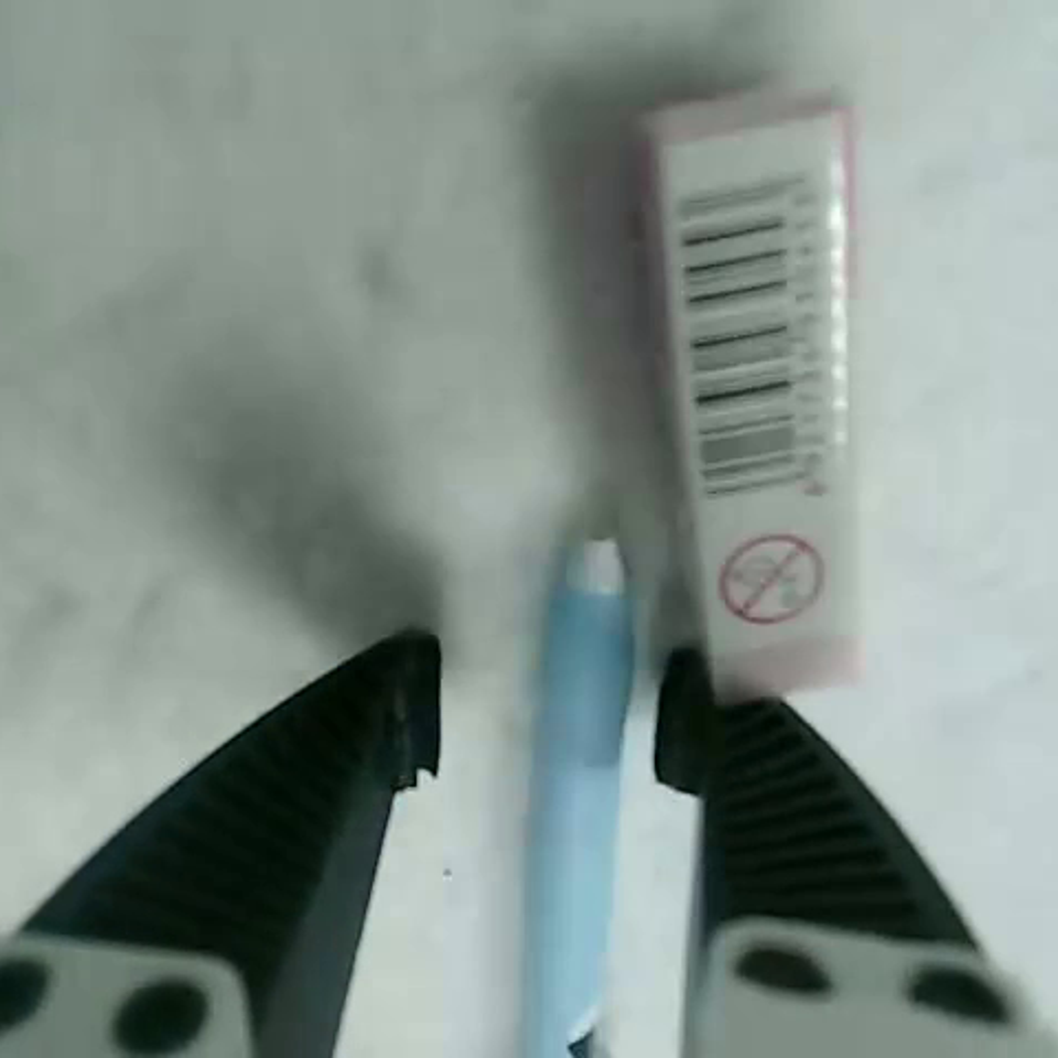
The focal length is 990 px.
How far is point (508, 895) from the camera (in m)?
0.172
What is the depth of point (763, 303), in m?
0.112
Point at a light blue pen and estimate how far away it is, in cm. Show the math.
Pixel: (578, 752)
Edges: (529, 794), (617, 802)
Span in the image = sqrt((617 - 529)**2 + (802 - 794)**2) = 88 px
Real span ~ 1.4 cm
Distance from the camera = focal length * real span / span in the image = 990 * 1.4 / 88 = 15.8 cm
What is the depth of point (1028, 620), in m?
0.147
